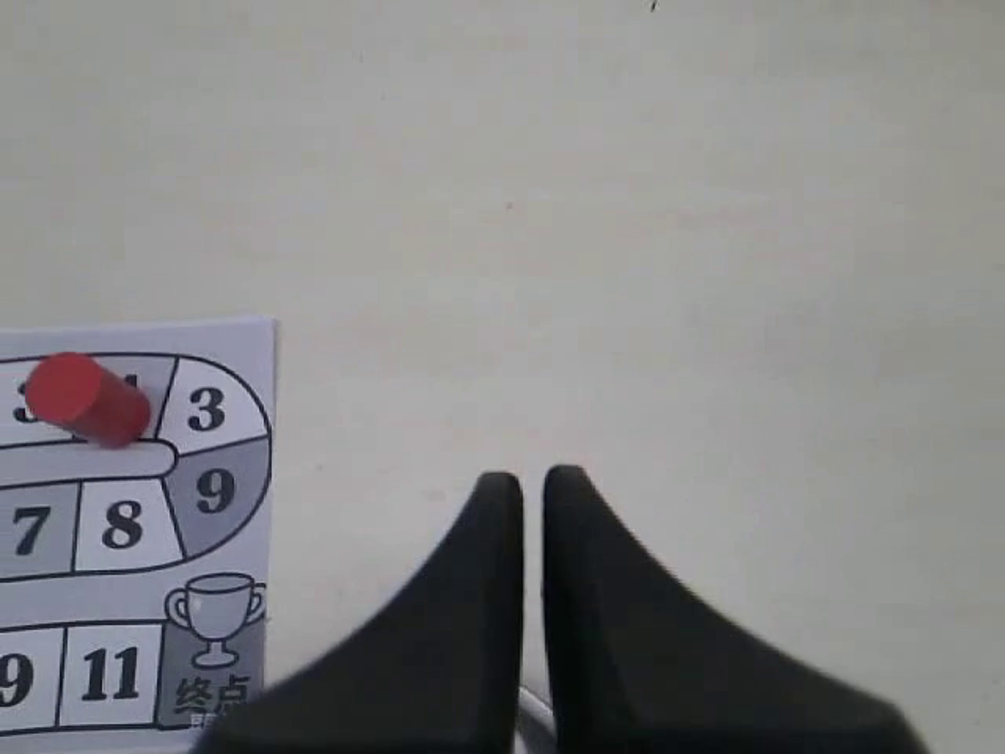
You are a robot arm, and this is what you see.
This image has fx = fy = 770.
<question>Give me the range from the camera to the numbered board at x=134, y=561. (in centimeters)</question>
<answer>Around 38.7cm</answer>
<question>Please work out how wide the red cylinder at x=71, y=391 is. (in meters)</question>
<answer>Around 0.033m</answer>
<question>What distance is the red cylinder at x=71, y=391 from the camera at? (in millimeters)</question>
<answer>Around 355mm</answer>
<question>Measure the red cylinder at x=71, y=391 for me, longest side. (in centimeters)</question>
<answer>Around 6.1cm</answer>
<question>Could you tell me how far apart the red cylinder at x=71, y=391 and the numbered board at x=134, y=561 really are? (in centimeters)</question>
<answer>Around 9.2cm</answer>
